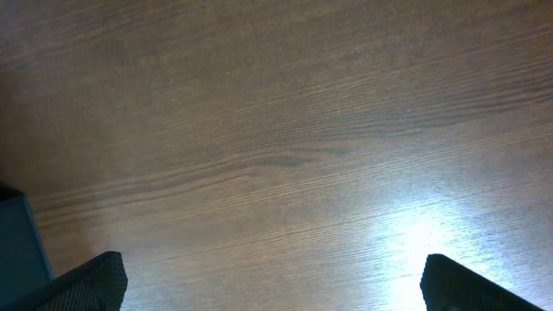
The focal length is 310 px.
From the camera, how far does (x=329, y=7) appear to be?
29.0 centimetres

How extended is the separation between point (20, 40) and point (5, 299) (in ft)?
0.861

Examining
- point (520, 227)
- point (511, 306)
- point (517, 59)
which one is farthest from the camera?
point (520, 227)

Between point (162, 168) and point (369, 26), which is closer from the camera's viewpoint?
point (369, 26)

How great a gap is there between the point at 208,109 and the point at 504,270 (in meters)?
0.360

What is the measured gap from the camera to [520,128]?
30.3cm

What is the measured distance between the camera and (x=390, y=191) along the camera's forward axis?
321 millimetres

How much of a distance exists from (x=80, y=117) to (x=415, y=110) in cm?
34.5

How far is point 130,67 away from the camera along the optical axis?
1.010 ft

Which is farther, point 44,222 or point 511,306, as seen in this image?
point 44,222

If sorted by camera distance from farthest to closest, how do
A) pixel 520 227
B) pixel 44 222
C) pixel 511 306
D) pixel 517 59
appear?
pixel 44 222
pixel 520 227
pixel 517 59
pixel 511 306

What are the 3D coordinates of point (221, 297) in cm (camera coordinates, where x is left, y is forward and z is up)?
(6.3, 35.3, -16.4)

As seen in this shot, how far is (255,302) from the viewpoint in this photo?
0.352 m

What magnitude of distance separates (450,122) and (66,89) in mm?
391

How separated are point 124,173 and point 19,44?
166 mm

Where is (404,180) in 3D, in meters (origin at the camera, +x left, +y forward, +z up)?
(-0.132, 0.318, -0.026)

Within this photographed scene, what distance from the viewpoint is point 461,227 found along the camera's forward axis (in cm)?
32.5

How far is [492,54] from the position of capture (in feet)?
0.957

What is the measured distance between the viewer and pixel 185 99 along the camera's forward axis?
312 mm

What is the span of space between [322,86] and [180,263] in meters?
0.248

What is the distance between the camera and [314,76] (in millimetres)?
302

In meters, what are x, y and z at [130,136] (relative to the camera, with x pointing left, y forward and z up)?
(0.154, 0.321, 0.020)

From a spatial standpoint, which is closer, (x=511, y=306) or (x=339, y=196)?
(x=511, y=306)
